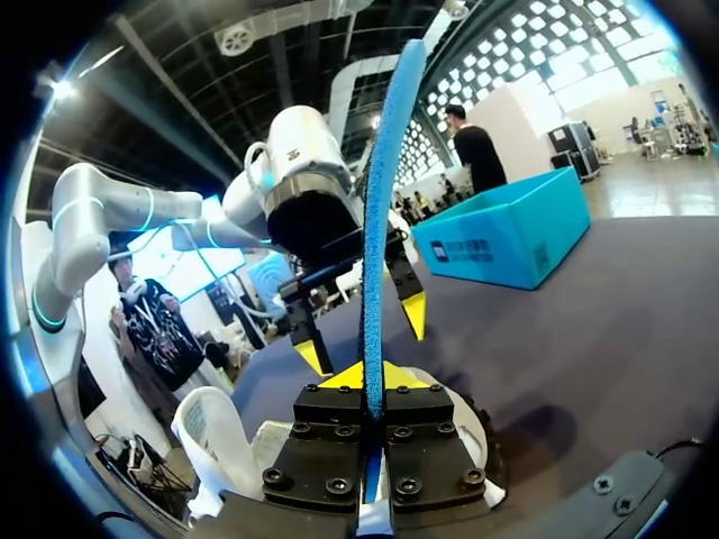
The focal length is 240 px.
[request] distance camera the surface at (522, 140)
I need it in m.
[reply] around 3.97m
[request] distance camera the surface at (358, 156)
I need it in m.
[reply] around 7.50m
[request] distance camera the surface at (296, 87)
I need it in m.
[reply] around 3.82m
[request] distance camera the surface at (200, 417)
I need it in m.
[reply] around 0.09m
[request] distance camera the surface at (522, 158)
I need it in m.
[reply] around 4.24m
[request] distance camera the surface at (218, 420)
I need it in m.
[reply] around 0.10m
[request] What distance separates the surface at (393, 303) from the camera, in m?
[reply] around 0.59m
